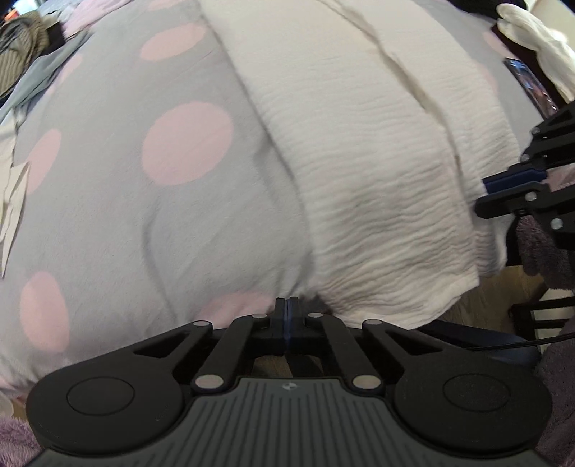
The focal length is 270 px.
What's the z-distance of the dotted bedspread at <143, 201> from the camera? Answer in inches. A rough figure will do. Leave out the unit.
7
How far apart are the dotted bedspread at <143, 201> and the spot at pixel <472, 231> in real space, point to point? Answer in inches. A rough figure will do. Leave out the unit.
10
is the camera less than 4 inches away from the spot at pixel <167, 257>
no
Tell me if the spot at pixel <268, 12> is beyond 3.5 inches from the camera.
yes
Need depth of the spot at pixel <258, 26> from the camera. Answer in inches. A rough figure will do. Leave out the unit.
7
depth of the spot at pixel <472, 231>
Answer in inches. A rough figure will do. Leave out the unit.
7
Estimate depth: the spot at pixel <472, 110>. Answer in inches. A rough figure will do. Leave out the unit.
7
